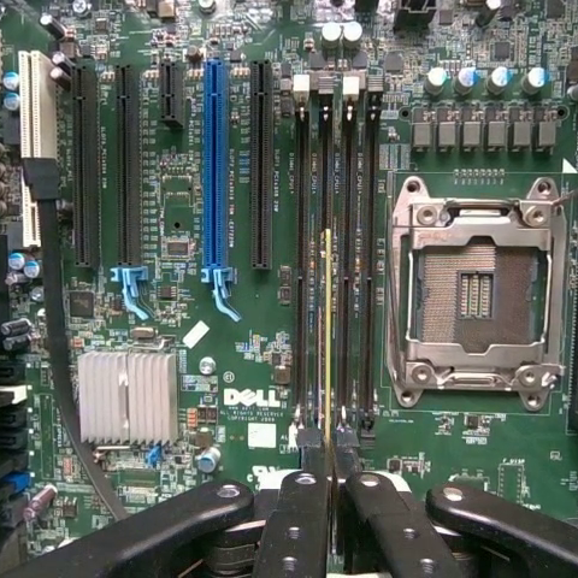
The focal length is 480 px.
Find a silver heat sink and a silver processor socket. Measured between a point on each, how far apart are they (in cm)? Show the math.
Silver heat sink: at (128, 396), depth ≈ 22.0 cm
Silver processor socket: at (478, 290), depth ≈ 21.0 cm
Gap across the image ≈ 16.6 cm
Depth gap = 22.0 - 21.0 = 1.0 cm
Straight-line distance = √(gap across the image² + depth gap²) = √(16.6² + 1.0²) = 16.6 cm
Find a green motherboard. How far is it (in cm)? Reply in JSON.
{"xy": [205, 181], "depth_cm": 21.0}
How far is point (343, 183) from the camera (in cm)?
21.0
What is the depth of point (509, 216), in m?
0.206
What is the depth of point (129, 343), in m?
0.227
